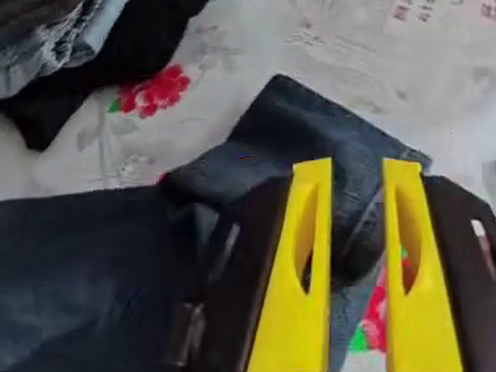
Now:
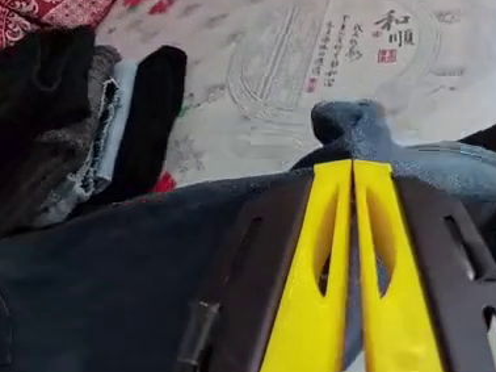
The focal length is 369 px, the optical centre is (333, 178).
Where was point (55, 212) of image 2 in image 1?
[4, 81]
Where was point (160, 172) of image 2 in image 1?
[169, 61]
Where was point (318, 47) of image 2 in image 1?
out of view
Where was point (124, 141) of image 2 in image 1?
[130, 5]
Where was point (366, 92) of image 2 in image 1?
[468, 42]
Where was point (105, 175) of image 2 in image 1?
[92, 43]
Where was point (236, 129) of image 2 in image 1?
[292, 33]
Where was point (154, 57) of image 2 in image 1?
out of view
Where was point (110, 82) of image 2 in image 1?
out of view
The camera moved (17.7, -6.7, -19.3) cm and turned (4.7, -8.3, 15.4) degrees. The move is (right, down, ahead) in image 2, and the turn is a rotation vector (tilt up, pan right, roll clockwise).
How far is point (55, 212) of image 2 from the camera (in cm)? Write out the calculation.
In image 1: (4, 81)
Lens distortion: too large to triangulate
Depth ≈ 70.3 cm
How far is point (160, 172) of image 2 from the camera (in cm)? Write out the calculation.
In image 1: (169, 61)
Lens distortion: too large to triangulate
Depth ≈ 78.9 cm
